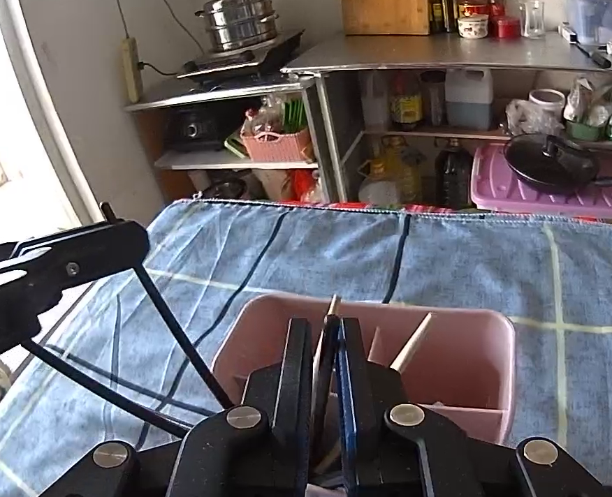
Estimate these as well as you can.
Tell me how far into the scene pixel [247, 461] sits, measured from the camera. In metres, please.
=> Somewhere near 0.074 m.
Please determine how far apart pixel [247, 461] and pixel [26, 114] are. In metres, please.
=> Best guess: 1.508 m.
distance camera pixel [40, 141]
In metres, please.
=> Roughly 1.221 m.
